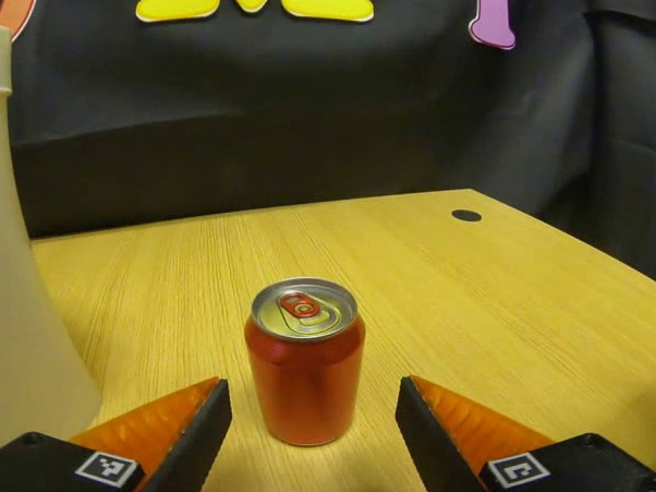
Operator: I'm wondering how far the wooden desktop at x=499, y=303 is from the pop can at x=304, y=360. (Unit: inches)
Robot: 10.4 in.
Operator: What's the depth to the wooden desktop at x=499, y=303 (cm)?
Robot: 32.9 cm.
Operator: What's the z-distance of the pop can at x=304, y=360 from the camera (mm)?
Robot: 149 mm.
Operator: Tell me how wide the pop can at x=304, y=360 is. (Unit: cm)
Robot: 5.3 cm.
